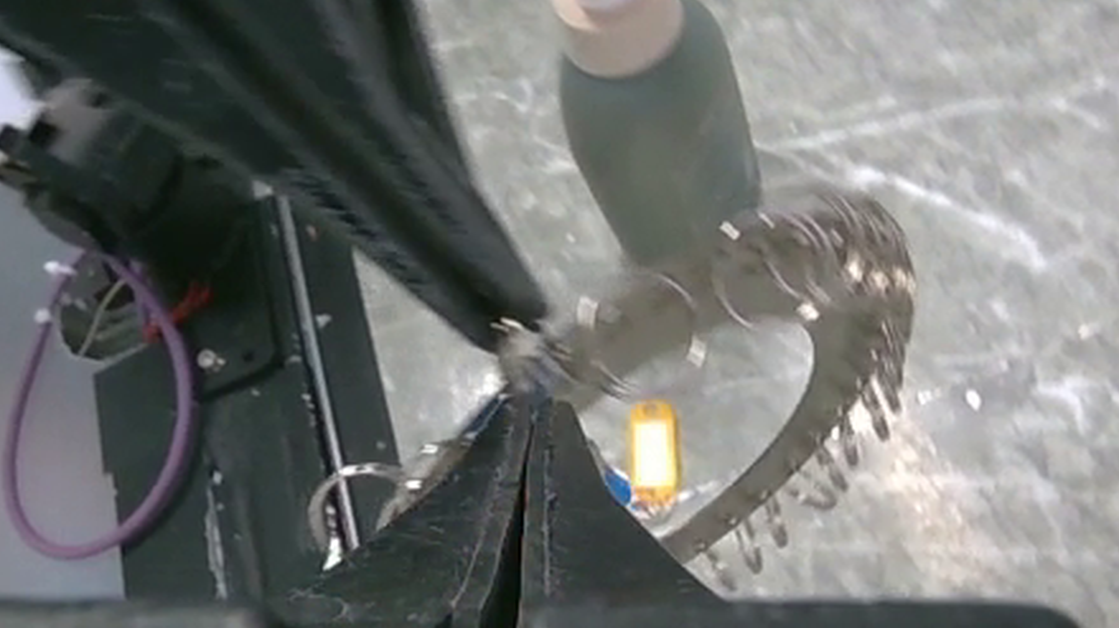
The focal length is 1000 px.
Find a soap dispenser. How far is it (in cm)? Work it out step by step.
Pixel: (654, 113)
Edges: (560, 69), (717, 24)
Size in the image = √((717 - 560)² + (69 - 24)²) = 163 px
Actual size ≈ 6.6 cm
Depth = focal length × actual size / size in the image = 1000 × 6.6 / 163 = 40.5 cm
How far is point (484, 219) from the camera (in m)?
0.157
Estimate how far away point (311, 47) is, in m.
0.136
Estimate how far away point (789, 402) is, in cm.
44.7
